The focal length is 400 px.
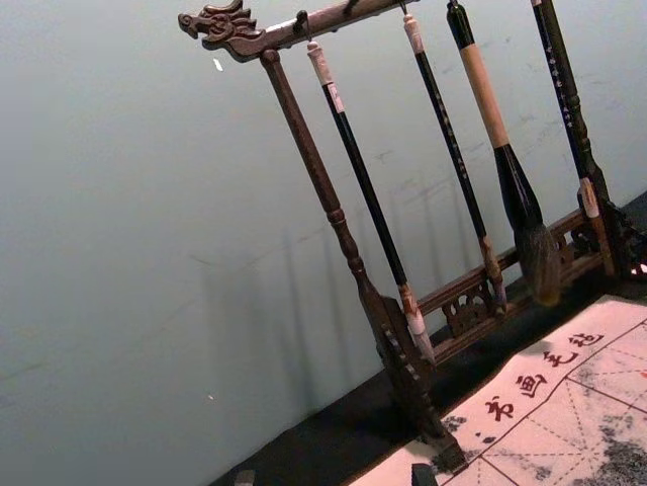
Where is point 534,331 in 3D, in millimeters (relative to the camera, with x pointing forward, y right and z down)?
(288, 152, 69)

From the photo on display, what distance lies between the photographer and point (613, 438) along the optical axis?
20.1 centimetres

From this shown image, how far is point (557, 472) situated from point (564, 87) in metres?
0.24

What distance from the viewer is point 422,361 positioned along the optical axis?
253mm

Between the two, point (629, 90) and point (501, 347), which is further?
point (629, 90)

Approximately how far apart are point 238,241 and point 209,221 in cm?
2.9

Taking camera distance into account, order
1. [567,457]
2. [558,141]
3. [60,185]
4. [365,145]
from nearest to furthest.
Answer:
[567,457]
[60,185]
[365,145]
[558,141]

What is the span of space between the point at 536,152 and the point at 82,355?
47.6cm

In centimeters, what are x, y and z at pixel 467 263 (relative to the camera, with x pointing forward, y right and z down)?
(39.9, 14.3, 2.7)

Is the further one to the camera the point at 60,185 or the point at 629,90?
the point at 629,90

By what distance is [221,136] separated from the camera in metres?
0.32

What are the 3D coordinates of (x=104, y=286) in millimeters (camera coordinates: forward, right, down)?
(311, -173, 39)

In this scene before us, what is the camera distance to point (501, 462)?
21.3cm

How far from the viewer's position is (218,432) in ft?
1.11

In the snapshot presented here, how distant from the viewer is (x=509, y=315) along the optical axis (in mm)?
271

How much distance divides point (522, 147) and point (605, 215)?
15.5 cm

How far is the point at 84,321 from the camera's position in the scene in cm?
31.2

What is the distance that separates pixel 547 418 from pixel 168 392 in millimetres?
284

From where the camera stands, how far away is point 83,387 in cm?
31.9

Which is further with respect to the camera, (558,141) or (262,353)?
(558,141)

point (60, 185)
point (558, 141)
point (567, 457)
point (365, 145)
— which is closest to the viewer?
point (567, 457)

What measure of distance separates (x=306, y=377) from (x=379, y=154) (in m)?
0.21

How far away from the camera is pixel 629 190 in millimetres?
490
